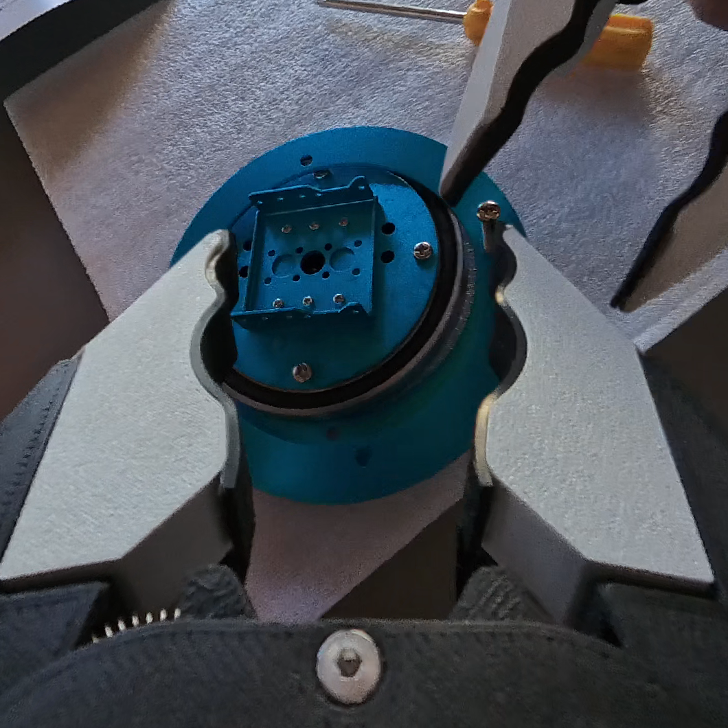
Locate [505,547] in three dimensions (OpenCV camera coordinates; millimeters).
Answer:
(19, 22, 76)

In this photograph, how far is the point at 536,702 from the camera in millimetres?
53

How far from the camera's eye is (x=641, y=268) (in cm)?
12.8

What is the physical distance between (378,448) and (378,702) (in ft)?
0.334

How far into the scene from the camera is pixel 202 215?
0.631ft

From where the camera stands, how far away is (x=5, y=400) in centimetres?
21.1

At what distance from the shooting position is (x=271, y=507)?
177 mm

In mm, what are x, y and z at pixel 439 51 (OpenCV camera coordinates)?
(33, -134, 215)

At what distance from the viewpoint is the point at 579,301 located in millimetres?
103

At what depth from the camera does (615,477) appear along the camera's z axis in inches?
2.92

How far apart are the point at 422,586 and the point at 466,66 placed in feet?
0.622

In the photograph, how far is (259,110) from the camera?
225mm

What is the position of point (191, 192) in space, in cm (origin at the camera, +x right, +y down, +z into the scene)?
(-7.0, -7.3, 21.9)

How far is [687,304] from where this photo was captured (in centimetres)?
16.6
